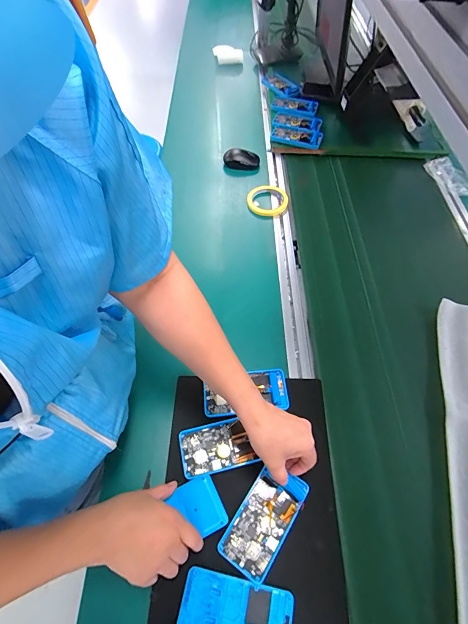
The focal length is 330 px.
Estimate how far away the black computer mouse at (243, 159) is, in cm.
90.8
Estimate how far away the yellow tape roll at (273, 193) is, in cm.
83.2
